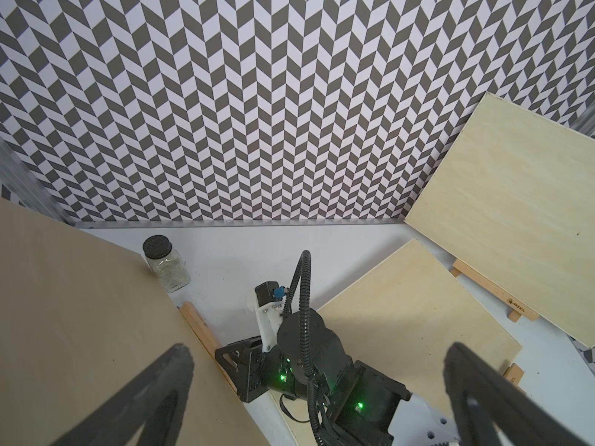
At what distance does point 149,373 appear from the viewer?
0.07 m

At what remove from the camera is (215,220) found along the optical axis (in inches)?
26.10

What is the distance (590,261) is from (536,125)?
0.26 metres

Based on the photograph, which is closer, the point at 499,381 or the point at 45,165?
the point at 499,381

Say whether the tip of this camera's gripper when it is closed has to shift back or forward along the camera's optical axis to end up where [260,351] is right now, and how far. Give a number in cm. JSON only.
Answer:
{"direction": "forward", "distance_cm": 22.6}

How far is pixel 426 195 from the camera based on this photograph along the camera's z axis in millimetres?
610

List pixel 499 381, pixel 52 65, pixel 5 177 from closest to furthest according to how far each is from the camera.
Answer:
pixel 499 381
pixel 52 65
pixel 5 177

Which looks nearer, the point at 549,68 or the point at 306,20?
the point at 306,20

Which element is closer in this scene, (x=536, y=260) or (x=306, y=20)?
(x=306, y=20)

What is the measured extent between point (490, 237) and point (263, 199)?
524 mm

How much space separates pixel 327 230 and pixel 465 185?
34.0 centimetres

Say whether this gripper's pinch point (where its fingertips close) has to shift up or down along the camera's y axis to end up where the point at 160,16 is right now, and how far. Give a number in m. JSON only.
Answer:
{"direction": "up", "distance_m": 0.334}

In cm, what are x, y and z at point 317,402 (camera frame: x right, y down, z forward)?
(2.0, 17.5, 25.4)

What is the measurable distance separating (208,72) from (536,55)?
609mm

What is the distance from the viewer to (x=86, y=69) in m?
0.40

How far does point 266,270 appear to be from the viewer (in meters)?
0.60

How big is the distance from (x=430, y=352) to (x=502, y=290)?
0.721 ft

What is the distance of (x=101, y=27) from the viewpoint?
0.37 meters

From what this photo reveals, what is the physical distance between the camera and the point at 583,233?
0.46 m

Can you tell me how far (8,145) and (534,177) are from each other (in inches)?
39.23

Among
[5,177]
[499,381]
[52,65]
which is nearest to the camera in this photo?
[499,381]

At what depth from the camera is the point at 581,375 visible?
1.715 feet

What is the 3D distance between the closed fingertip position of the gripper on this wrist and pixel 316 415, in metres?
0.21

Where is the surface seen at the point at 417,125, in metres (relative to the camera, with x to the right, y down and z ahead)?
(0.261, -0.198, 0.550)

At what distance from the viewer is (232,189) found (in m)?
0.60

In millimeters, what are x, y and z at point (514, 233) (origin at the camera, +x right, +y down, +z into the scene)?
(455, 21, 523)

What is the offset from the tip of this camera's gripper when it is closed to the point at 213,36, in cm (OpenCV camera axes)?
(-13.1, -32.3, 30.3)
